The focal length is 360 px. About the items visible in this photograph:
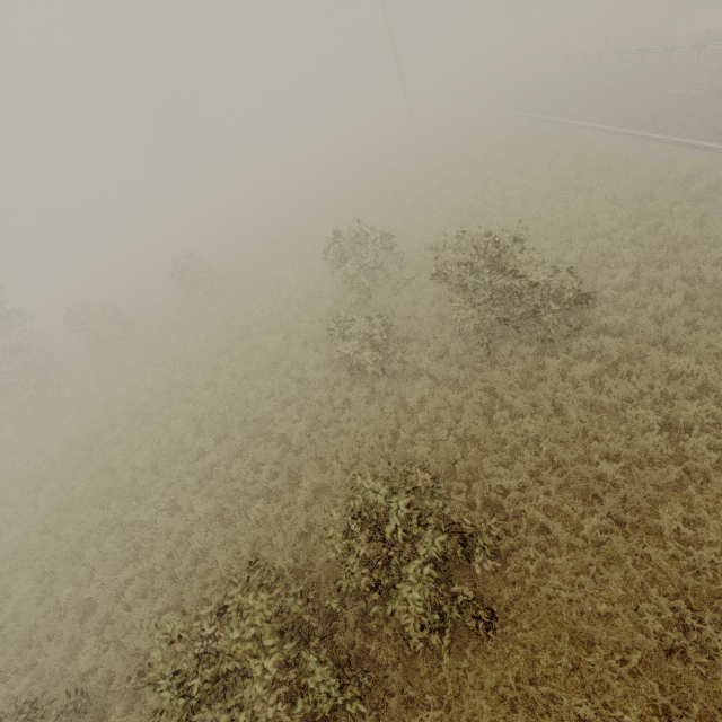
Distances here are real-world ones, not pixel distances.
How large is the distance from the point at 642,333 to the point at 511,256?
384 cm

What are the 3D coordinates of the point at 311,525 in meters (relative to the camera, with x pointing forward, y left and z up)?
(9.24, 1.26, -4.20)

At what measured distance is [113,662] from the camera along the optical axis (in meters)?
8.30

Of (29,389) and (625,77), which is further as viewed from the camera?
(625,77)

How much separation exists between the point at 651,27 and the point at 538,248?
103 ft

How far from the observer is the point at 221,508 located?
10.6m

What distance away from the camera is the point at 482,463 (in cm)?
812

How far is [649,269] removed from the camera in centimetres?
1077

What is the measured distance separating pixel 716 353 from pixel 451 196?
14.7m

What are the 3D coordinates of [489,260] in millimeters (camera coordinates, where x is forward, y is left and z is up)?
(10094, -3580, 2823)

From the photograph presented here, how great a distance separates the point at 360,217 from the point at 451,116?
17281 mm

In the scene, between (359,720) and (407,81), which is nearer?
(359,720)

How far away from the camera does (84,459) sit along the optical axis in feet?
48.7

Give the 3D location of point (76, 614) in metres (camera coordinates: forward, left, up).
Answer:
(10.01, 7.90, -7.02)

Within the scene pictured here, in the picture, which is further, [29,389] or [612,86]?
[612,86]

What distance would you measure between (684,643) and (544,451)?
11.5 feet

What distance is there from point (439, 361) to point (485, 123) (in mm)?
24286

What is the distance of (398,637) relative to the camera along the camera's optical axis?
689 cm

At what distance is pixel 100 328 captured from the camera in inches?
841

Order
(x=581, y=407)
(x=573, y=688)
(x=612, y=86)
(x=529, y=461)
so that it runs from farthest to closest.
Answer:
(x=612, y=86) > (x=581, y=407) > (x=529, y=461) > (x=573, y=688)

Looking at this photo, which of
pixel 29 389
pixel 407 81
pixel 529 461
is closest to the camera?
pixel 529 461

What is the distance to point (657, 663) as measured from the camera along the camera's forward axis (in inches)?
215
